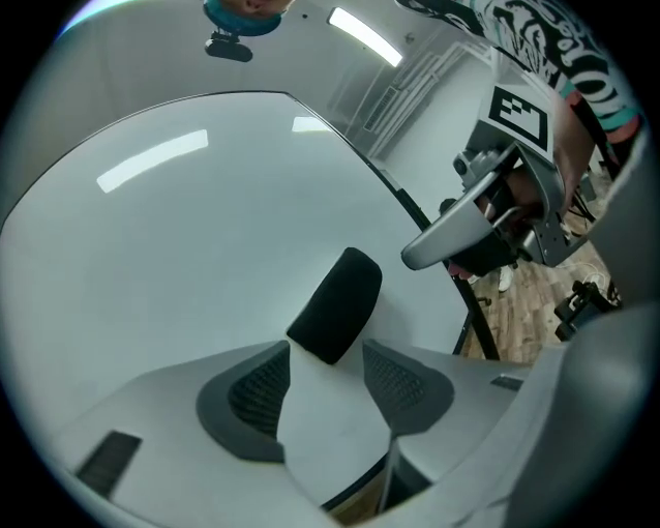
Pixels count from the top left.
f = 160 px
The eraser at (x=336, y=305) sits 0.13 m from the camera.
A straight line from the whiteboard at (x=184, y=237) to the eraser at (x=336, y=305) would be 0.17 m long.
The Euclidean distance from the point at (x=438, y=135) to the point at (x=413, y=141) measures 0.49 m.
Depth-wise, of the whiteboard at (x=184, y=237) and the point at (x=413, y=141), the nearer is the whiteboard at (x=184, y=237).
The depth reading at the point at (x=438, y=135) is 1.94 m.
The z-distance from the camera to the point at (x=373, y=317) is 0.18 m.
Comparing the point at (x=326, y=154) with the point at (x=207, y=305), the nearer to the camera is the point at (x=207, y=305).
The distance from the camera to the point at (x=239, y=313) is 0.13 m.
